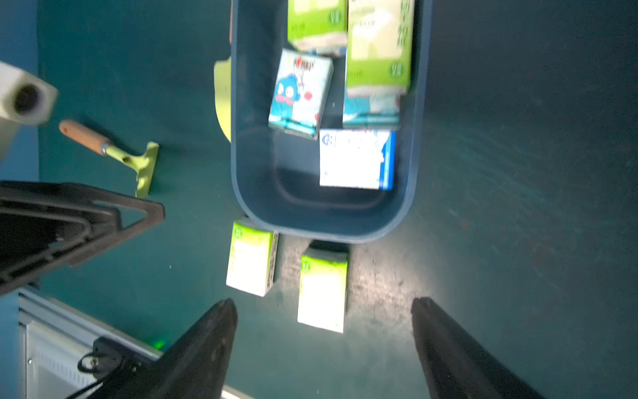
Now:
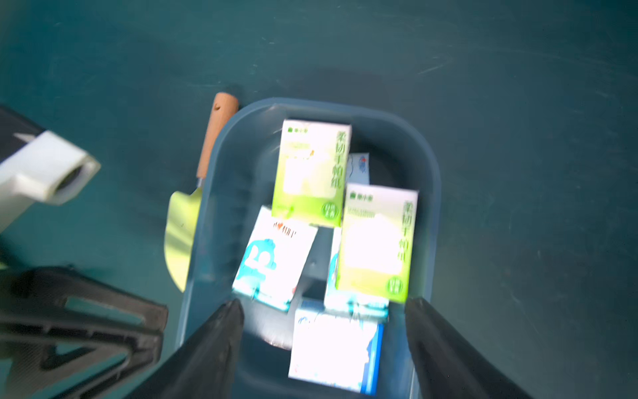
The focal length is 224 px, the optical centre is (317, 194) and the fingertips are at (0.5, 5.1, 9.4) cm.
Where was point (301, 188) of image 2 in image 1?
[309, 4]
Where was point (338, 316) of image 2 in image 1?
[355, 129]
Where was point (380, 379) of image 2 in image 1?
[395, 174]
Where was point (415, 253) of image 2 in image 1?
[415, 35]
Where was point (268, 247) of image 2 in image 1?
[292, 83]
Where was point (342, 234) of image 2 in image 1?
[348, 36]
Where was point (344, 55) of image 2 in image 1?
out of view
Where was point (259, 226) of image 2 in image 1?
[282, 66]
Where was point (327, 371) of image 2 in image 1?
[350, 176]
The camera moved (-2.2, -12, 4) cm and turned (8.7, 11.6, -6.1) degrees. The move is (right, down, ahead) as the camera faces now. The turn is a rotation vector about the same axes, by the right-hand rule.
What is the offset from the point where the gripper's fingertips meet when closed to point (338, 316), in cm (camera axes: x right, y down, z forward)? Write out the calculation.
In image 1: (355, 129)
Lens distortion: small, but non-square pixels can throw off triangulation
Estimated depth ≈ 19.0 cm
Right of the camera ≈ 1.8 cm
Down from the camera ≈ 9.6 cm
Offset = (right, down, depth) − fingertips = (1.8, 9.6, 19.0) − (0.5, 5.1, 9.4) = (1.3, 4.5, 9.6) cm
Would the fingertips close on that exact spot? no
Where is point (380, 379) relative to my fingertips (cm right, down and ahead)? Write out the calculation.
In image 1: (395, 174)
Lens distortion: small, but non-square pixels can throw off triangulation
Estimated depth ≈ 18.4 cm
Right of the camera ≈ 5.2 cm
Down from the camera ≈ 14.2 cm
Offset = (right, down, depth) − fingertips = (5.2, 14.2, 18.4) − (0.5, 5.1, 9.4) = (4.7, 9.1, 9.0) cm
Would the fingertips close on that exact spot? no
